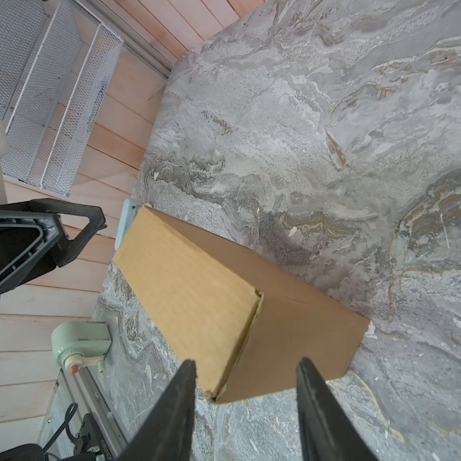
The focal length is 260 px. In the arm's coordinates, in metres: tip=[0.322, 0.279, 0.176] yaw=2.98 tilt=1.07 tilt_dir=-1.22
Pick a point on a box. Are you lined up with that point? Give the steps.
Box: at (238, 315)
Going straight down, the gripper lands at: (382, 360)
Error right in the picture ≈ -0.016 m
Error up in the picture ≈ 0.021 m
Picture right, in the arm's axes = (cos(yaw), sin(yaw)) = (cos(2.98), sin(2.98)) = (-0.987, 0.161)
Picture up, in the arm's axes = (-sin(yaw), cos(yaw)) = (-0.161, -0.987)
Move = error right * picture right + error up * picture up = -0.016 * (-0.987, 0.161) + 0.021 * (-0.161, -0.987) = (0.012, -0.023) m
Goal = tip + move = (0.322, 0.279) + (0.012, -0.023) = (0.334, 0.256) m
Distance to move = sqrt(0.012^2 + (-0.023)^2) = 0.026 m
Lined up (within 0.02 m)? 0.026 >= 0.02, so no
